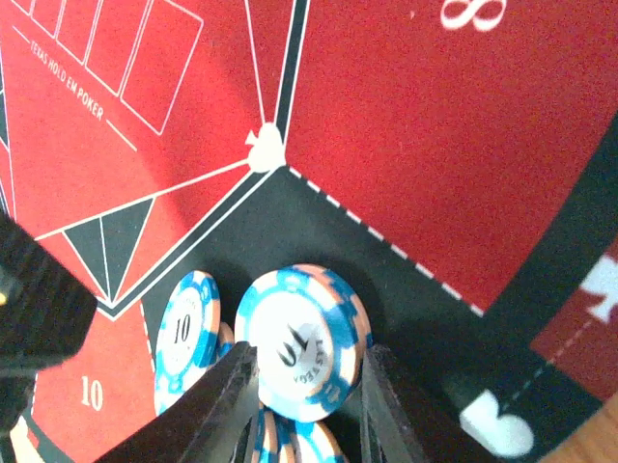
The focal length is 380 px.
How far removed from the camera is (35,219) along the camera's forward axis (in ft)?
0.704

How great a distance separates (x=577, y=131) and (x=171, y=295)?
135 millimetres

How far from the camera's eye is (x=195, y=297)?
0.403ft

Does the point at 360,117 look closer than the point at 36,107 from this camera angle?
Yes

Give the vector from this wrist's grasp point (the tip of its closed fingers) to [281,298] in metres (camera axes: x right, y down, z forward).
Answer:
(-0.009, -0.014, 0.005)

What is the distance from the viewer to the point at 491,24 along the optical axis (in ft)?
0.266

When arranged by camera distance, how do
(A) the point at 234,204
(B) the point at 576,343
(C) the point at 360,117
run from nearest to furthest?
(B) the point at 576,343 → (C) the point at 360,117 → (A) the point at 234,204

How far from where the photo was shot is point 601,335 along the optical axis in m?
0.071

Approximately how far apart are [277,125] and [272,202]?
2.3cm

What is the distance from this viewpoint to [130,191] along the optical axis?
160mm

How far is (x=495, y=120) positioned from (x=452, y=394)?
0.062 meters

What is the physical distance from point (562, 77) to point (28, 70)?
10.38 inches

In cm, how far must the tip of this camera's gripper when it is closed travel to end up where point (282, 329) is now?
1.1

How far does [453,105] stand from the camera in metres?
0.086

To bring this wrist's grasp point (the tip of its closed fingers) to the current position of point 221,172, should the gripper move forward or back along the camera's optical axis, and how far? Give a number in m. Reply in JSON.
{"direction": "forward", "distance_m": 0.033}

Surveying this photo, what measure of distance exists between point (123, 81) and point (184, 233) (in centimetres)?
7.7

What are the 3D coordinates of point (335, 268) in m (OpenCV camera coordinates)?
(0.007, 0.011, 0.104)

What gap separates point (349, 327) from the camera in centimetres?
9.1

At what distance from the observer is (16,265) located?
70mm

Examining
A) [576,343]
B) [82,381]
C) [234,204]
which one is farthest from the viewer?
[82,381]

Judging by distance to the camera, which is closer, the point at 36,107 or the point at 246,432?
the point at 246,432

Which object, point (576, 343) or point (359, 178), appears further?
point (359, 178)

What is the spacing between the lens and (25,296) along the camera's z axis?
69 millimetres

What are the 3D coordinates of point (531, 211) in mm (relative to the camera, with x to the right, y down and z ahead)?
(46, -4, 77)

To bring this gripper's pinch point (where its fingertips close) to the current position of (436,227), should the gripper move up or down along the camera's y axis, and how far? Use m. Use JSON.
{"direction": "up", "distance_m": 0.033}

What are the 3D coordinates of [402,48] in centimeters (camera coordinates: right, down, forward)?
(2.3, -4.5, 9.2)

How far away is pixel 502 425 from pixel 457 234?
0.042 metres
